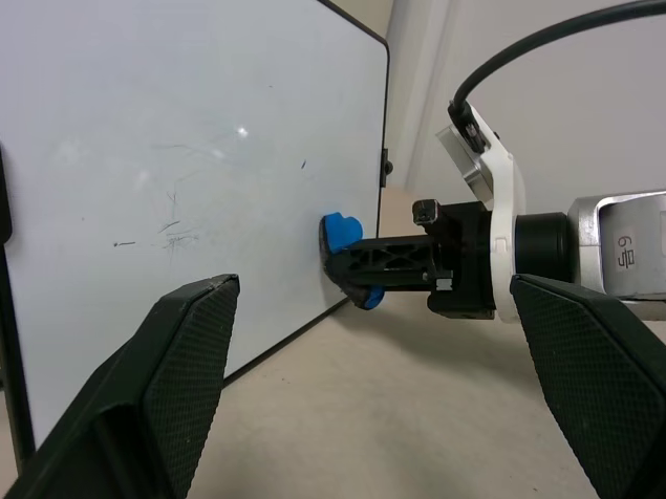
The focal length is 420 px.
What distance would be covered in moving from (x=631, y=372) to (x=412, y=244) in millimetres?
158

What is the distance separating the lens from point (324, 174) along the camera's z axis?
0.783 ft

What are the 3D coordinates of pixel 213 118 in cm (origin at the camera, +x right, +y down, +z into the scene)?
(-4.7, -5.1, 16.3)

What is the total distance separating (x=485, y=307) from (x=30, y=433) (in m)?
0.183

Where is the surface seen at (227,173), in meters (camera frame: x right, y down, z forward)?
(-0.044, -0.032, 0.174)

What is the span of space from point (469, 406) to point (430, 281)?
72mm

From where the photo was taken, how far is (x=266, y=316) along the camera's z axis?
0.212 m

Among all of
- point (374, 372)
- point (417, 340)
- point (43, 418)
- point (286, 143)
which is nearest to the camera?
point (43, 418)

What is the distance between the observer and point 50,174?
112 millimetres

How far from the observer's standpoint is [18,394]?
0.112 meters

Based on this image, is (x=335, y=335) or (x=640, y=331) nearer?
(x=640, y=331)

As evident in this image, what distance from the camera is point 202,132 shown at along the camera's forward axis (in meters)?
0.159

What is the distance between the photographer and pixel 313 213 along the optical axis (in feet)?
0.770

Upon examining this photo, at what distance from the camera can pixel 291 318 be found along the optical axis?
233 mm

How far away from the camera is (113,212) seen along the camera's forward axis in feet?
0.429

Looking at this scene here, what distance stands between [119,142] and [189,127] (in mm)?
30

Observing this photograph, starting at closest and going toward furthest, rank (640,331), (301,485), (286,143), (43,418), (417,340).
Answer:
(640,331), (43,418), (301,485), (286,143), (417,340)

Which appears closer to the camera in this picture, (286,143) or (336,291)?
(286,143)

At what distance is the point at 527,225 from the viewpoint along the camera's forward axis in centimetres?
19.1

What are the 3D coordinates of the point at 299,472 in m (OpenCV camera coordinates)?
(-0.014, 0.093, 0.171)

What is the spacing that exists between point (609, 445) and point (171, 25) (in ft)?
0.541

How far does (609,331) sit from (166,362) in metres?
0.073
